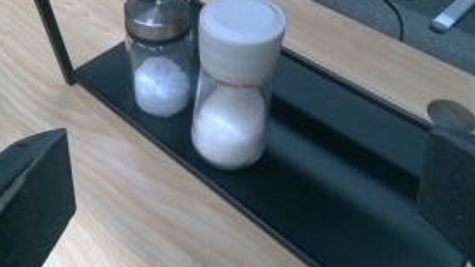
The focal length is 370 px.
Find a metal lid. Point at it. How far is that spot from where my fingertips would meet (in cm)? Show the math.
Where the fingertips would meet: pixel (239, 137), depth ≈ 11.2 cm
Metal lid: pixel (158, 16), depth ≈ 28.7 cm
Forward = object depth - fingertip depth = 28.7 - 11.2 = 17.5 cm
Right of the fingertips ≈ -4.9 cm
Down from the fingertips ≈ -8.3 cm
Straight-line distance = sqrt(forward^2 + right^2 + down^2) = sqrt(17.5^2 + (-4.9)^2 + (-8.3)^2) = 20.0 cm
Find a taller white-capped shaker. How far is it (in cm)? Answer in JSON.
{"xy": [236, 81], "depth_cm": 24.5}
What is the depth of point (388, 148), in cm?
34.0
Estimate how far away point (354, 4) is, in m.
1.84
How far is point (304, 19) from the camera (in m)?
0.49
